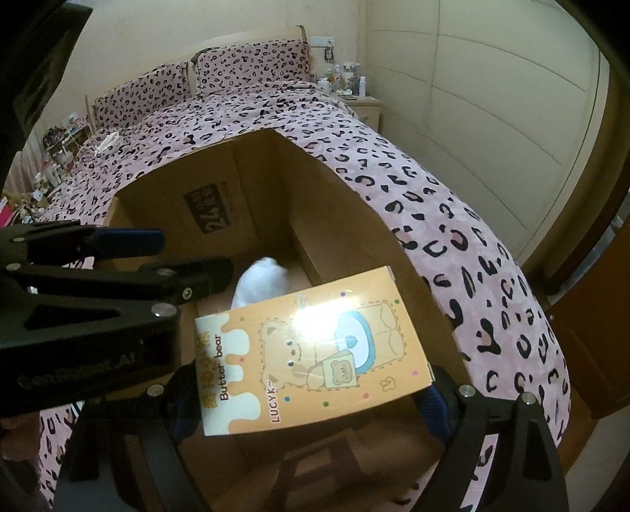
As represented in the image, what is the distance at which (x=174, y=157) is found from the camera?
54.5 cm

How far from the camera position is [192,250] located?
0.735 ft

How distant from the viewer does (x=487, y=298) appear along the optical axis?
25.9 cm

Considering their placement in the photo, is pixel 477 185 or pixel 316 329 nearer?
pixel 316 329

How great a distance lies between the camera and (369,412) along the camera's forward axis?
0.637ft

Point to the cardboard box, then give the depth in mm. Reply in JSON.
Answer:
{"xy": [335, 197], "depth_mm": 145}

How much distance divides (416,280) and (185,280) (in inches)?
3.82

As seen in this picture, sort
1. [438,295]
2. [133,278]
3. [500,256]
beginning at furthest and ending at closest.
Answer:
[500,256] → [438,295] → [133,278]

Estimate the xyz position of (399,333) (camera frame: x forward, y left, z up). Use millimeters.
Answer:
(72, -29, -20)

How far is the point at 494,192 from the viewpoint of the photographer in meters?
0.72

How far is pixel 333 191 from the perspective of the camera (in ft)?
0.47

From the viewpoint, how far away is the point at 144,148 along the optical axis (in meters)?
0.64

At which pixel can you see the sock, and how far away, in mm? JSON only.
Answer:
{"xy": [260, 282], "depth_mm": 183}

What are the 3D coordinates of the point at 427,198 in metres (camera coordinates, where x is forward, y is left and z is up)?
(0.367, -0.200, 0.124)

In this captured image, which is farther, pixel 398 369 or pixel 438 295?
pixel 438 295

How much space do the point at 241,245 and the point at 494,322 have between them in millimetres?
328

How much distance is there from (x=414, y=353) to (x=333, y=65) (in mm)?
1951

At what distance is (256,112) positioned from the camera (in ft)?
2.40
